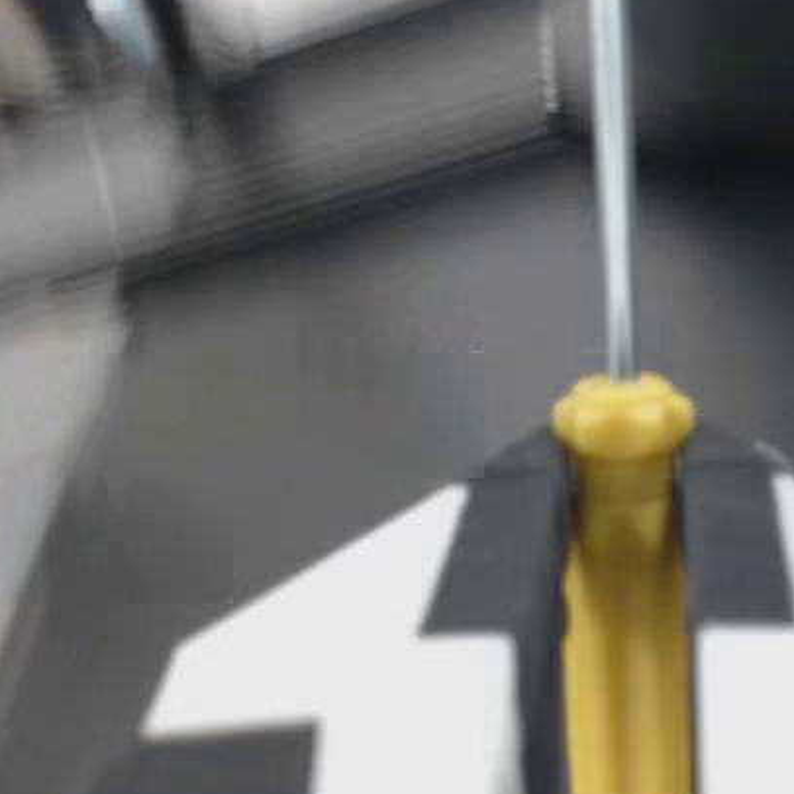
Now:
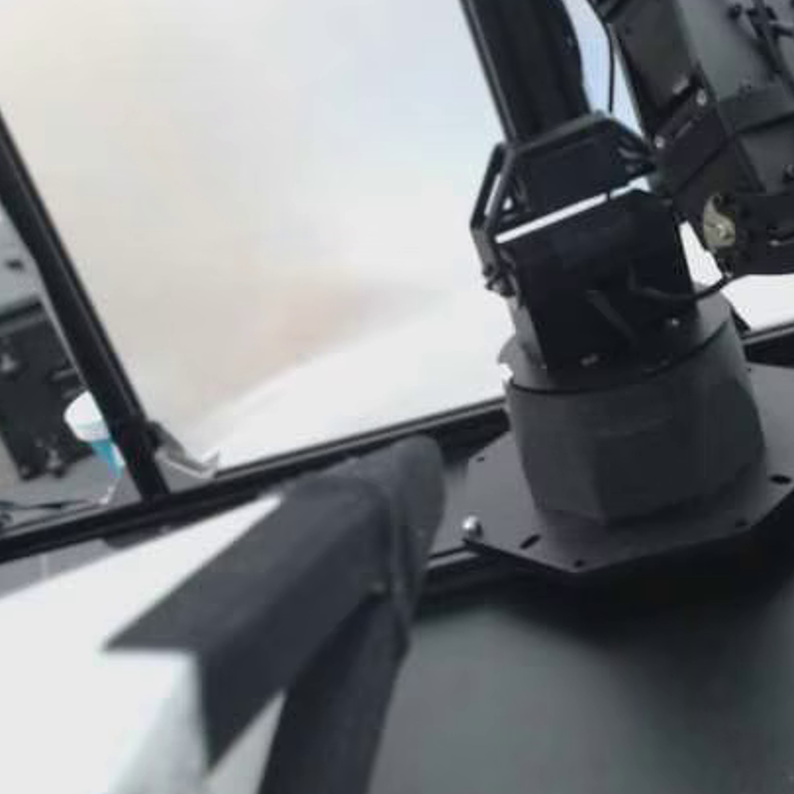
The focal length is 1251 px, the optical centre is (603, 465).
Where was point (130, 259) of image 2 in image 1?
out of view
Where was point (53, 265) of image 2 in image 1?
out of view
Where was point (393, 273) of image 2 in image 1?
out of view
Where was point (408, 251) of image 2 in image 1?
out of view
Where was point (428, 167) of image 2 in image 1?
out of view
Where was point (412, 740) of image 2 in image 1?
[501, 373]
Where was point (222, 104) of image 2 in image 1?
out of view
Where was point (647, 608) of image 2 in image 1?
[766, 218]
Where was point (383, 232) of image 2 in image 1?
out of view
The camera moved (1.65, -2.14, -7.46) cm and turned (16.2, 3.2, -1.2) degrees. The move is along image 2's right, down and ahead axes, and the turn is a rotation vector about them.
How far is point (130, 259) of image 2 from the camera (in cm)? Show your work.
Same point in image 1: out of view, so can't triangulate
Depth by eye ≈ 78.0 cm
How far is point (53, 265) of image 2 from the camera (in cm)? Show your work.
Same point in image 1: out of view, so can't triangulate
Depth by eye ≈ 74.5 cm
